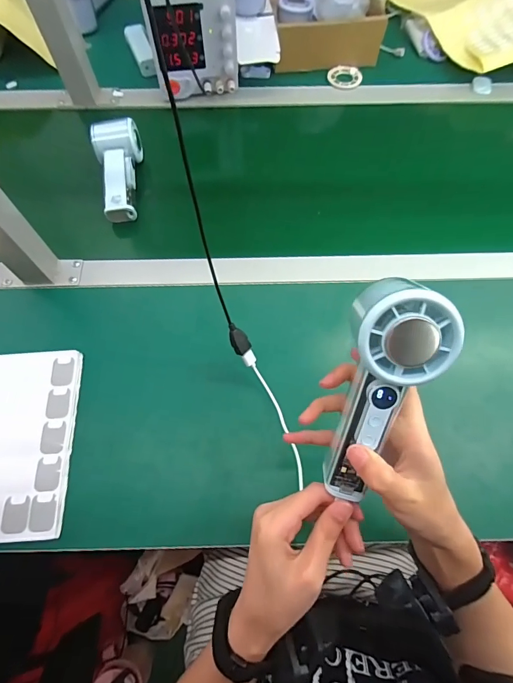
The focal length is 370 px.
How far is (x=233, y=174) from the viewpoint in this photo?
78.7 centimetres

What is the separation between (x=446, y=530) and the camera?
257mm

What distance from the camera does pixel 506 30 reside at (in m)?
0.634

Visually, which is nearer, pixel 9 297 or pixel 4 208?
pixel 4 208

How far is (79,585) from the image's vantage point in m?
0.824

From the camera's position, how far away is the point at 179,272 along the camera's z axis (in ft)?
1.627

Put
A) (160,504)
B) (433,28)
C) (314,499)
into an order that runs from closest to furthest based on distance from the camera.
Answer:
(314,499), (160,504), (433,28)

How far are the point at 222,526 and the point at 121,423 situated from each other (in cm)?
15.6

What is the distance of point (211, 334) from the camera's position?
43.7cm

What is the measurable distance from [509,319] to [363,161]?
48.8cm

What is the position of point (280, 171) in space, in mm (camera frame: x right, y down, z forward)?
(57, -396, 874)

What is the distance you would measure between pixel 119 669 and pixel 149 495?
0.632 meters

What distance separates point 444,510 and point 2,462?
1.360 feet

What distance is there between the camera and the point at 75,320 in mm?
465

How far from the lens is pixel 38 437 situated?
39.9 centimetres

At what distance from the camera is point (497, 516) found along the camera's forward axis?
1.221ft

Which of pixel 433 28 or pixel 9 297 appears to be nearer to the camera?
pixel 9 297

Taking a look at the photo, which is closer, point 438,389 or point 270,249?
point 438,389

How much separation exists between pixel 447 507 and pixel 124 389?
0.336 meters

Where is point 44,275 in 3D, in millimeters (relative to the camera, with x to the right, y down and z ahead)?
(-261, -81, 463)

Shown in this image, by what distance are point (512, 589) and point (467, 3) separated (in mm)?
1027

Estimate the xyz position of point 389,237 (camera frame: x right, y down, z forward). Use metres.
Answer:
(0.298, -0.234, 0.842)

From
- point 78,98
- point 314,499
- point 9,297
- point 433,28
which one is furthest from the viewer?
point 433,28
